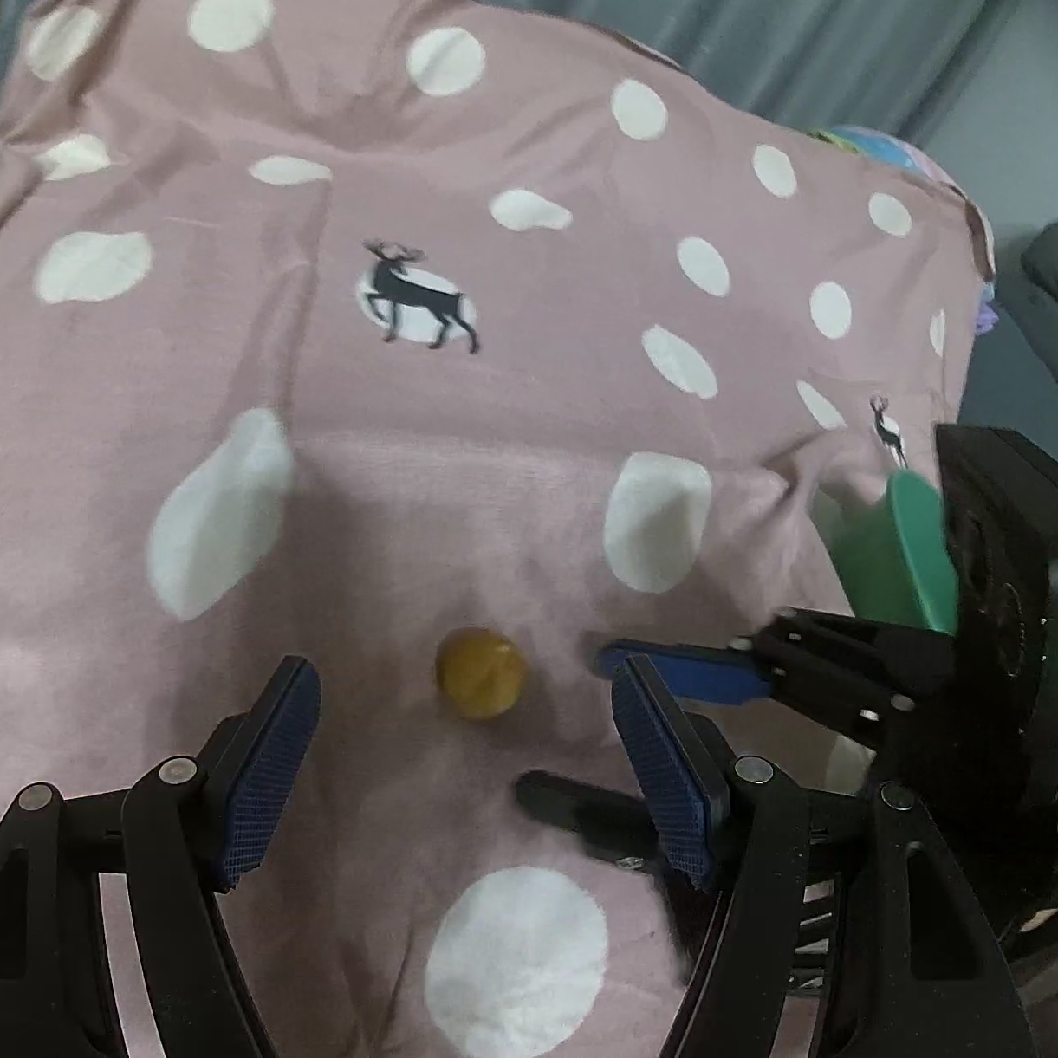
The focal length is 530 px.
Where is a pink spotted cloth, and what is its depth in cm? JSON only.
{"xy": [120, 450], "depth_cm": 16.9}
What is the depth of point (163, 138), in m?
0.276
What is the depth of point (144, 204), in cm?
24.2
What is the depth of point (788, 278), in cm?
48.7
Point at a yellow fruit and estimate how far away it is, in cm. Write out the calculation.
Position in the image: (482, 672)
Endpoints: (452, 633), (509, 708)
Apparent size = sqrt((509 - 452)^2 + (708 - 633)^2) = 94 px
Actual size: about 3.0 cm
Depth = focal length * actual size / apparent size = 530 * 3.0 / 94 = 16.9 cm
